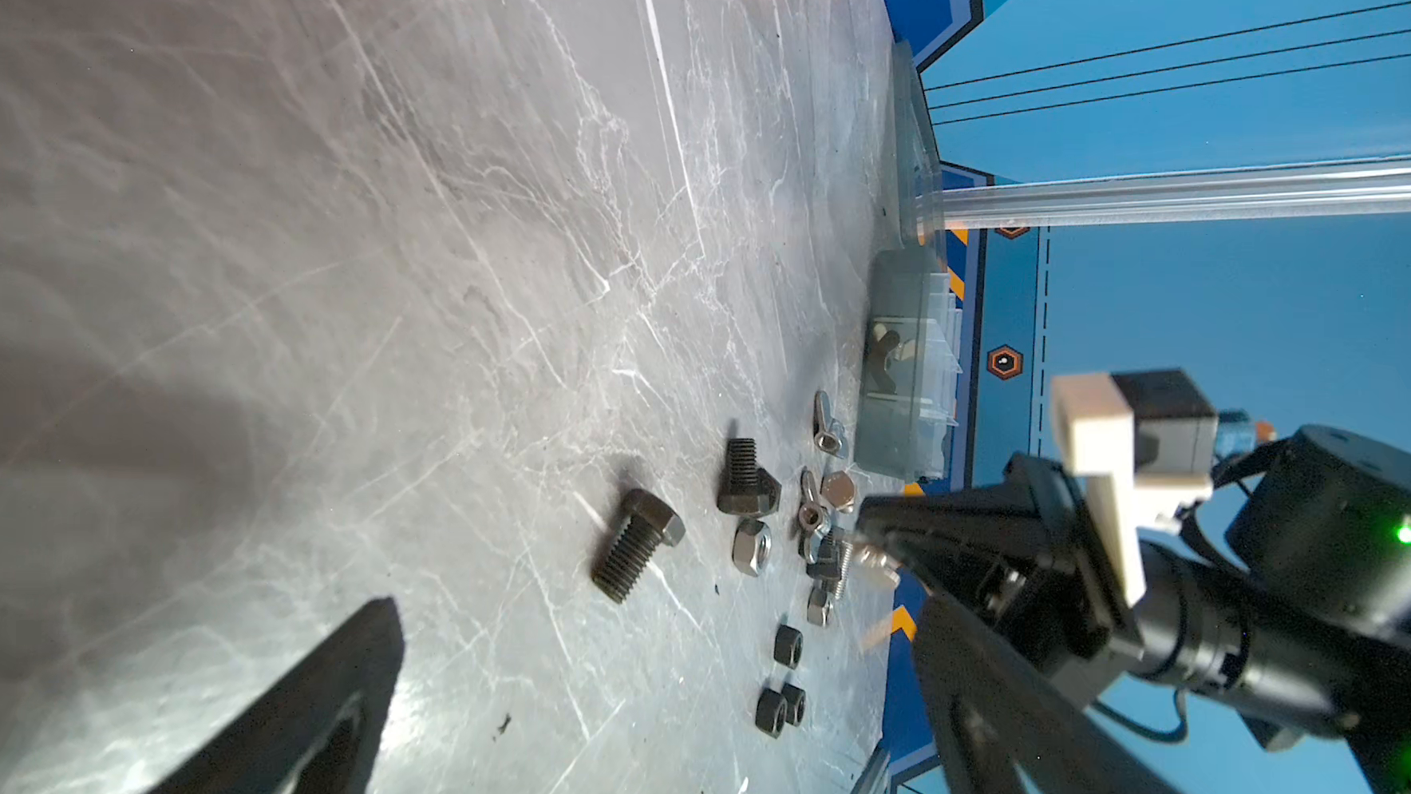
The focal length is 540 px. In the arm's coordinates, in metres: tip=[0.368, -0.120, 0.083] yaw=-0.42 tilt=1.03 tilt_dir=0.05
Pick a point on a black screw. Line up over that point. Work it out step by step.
Black screw: at (650, 522)
Spot straight below the gripper: (417, 532)
Offset right in the picture ≈ 0.077 m
Offset up in the picture ≈ -0.020 m
Picture right, in the arm's axes = (cos(yaw), sin(yaw)) = (cos(-0.42), sin(-0.42)) = (0.913, -0.408)
Picture up, in the arm's axes = (-sin(yaw), cos(yaw)) = (0.408, 0.913)
Move = offset right · picture right + offset up · picture up = 0.077 · (0.913, -0.408) + (-0.020) · (0.408, 0.913) = (0.062, -0.050) m
New position = tip + move = (0.368, -0.120) + (0.062, -0.050) = (0.430, -0.170) m
Distance to move = √(0.062² + (-0.050)²) = 0.080 m
Lined up already (within 0.02 m)? 0.080 ≥ 0.02, so no
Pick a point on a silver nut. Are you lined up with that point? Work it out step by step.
Silver nut: at (752, 539)
Spot straight below the gripper: (417, 532)
Offset right in the picture ≈ 0.179 m
Offset up in the picture ≈ -0.068 m
Picture right, in the arm's axes = (cos(yaw), sin(yaw)) = (cos(-0.42), sin(-0.42)) = (0.913, -0.408)
Picture up, in the arm's axes = (-sin(yaw), cos(yaw)) = (0.408, 0.913)
Move = offset right · picture right + offset up · picture up = 0.179 · (0.913, -0.408) + (-0.068) · (0.408, 0.913) = (0.136, -0.135) m
New position = tip + move = (0.368, -0.120) + (0.136, -0.135) = (0.504, -0.255) m
Distance to move = √(0.136² + (-0.135)²) = 0.192 m
Lined up (within 0.02 m)? 0.192 ≥ 0.02, so no
